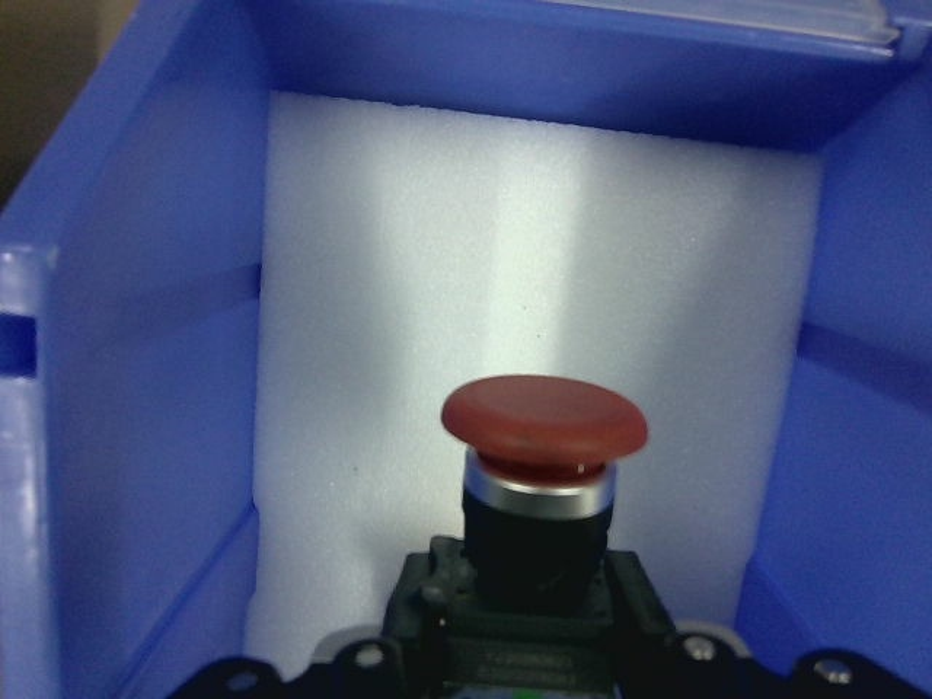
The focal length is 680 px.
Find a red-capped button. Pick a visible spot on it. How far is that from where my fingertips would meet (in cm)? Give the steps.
Where the fingertips would meet: at (518, 593), depth ≈ 16.0 cm
Red-capped button: at (548, 423), depth ≈ 13.2 cm
Ahead = object depth − fingertip depth = 13.2 − 16.0 = -2.8 cm
Right of the fingertips ≈ 0.4 cm
Down from the fingertips ≈ -4.3 cm
Total distance = √(ahead² + right² + down²) = √((-2.8)² + 0.4² + (-4.3)²) = 5.1 cm
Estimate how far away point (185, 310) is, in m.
0.164
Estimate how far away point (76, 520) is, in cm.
12.6
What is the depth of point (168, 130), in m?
0.143
